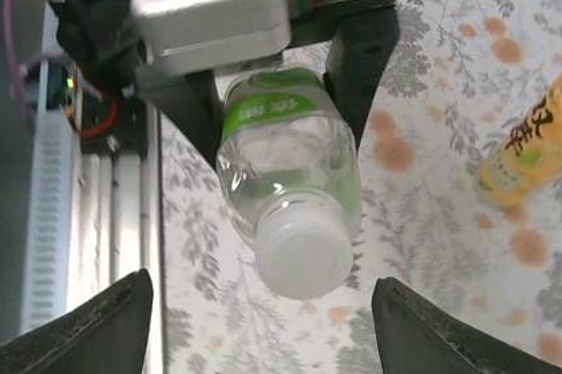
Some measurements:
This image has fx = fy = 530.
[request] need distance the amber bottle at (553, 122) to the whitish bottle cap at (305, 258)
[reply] It's about 36 cm.
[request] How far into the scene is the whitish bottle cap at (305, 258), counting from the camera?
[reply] That's 17 cm.
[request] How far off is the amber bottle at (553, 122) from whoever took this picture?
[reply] That's 43 cm.
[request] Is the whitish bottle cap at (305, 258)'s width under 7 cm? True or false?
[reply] True
